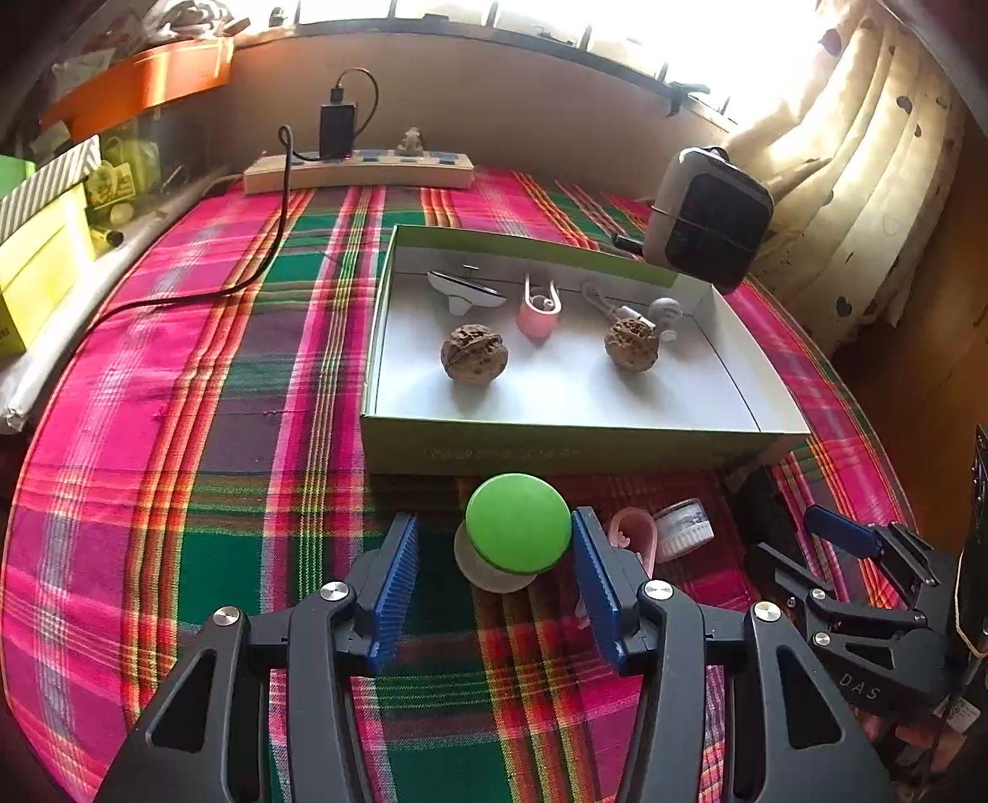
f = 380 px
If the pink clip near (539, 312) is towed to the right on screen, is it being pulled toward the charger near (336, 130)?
No

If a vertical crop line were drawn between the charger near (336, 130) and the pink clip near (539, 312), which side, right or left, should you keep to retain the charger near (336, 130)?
Left

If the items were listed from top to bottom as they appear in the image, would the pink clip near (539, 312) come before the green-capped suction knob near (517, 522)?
Yes

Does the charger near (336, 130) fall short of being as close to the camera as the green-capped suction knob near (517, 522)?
Yes

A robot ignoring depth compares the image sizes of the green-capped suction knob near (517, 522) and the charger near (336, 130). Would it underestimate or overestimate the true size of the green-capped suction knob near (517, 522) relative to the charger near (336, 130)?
Overestimate

